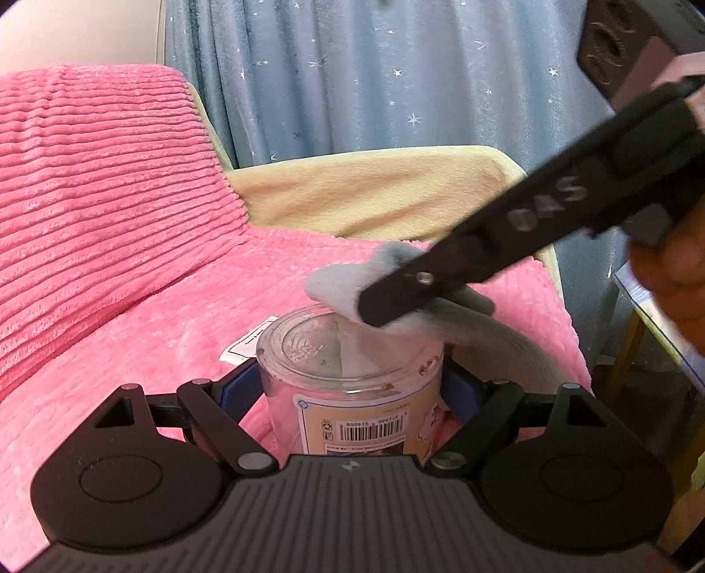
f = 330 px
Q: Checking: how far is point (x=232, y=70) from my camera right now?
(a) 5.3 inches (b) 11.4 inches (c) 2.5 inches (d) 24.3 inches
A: (d) 24.3 inches
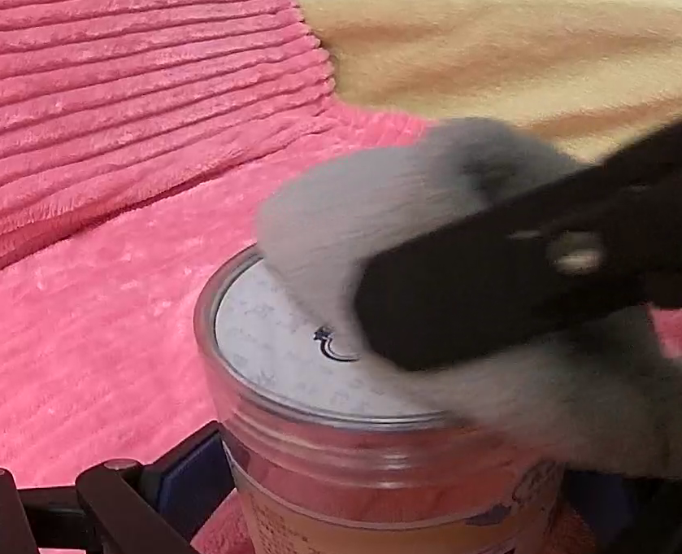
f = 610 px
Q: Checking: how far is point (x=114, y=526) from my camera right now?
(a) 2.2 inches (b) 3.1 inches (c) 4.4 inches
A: (b) 3.1 inches
